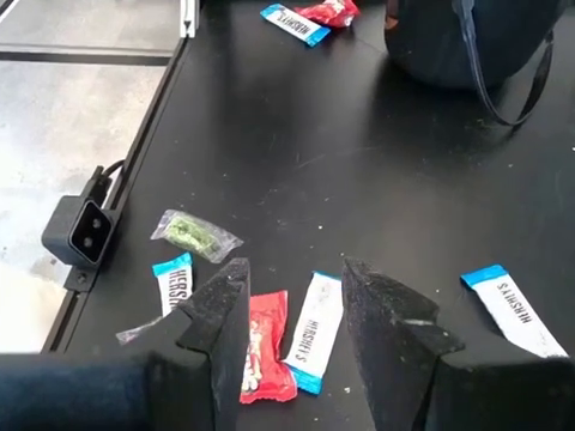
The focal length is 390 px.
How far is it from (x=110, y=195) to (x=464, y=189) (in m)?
0.329

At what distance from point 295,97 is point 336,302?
0.787 feet

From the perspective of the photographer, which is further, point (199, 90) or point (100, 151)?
point (100, 151)

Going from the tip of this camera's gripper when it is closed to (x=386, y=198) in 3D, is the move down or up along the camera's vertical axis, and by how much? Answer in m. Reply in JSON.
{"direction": "up", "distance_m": 0.034}

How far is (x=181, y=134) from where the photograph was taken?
40.6 cm

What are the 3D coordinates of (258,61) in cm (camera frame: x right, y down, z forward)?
(-3.6, -18.6, 46.7)

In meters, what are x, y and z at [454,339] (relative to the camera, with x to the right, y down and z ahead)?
(0.027, 0.020, 0.065)

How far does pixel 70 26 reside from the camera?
72.35 inches

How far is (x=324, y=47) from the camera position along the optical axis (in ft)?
1.562

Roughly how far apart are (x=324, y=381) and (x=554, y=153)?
301 millimetres

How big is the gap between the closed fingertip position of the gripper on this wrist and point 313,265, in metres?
0.215

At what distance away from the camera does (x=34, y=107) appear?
1536 millimetres

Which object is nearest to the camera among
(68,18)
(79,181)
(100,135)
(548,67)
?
(548,67)

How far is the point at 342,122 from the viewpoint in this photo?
1.337 feet

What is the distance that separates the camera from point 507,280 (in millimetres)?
306

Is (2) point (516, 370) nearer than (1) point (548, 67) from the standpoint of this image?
Yes

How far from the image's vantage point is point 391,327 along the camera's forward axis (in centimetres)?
7.7

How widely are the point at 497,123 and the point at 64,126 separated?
61.18 inches

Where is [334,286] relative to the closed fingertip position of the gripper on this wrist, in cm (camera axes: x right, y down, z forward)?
(3.3, 3.7, 19.2)

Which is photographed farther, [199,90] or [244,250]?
[199,90]

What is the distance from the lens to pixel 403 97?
1.394 feet

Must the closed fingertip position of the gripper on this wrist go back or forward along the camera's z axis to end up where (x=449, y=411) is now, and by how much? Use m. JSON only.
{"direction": "back", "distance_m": 0.050}

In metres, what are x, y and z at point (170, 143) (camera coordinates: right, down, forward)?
(-0.123, -0.076, 0.401)

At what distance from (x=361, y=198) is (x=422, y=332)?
295 millimetres

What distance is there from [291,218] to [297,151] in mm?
79

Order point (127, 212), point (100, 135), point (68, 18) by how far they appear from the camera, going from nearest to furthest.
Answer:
point (127, 212) < point (100, 135) < point (68, 18)

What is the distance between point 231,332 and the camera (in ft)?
0.250
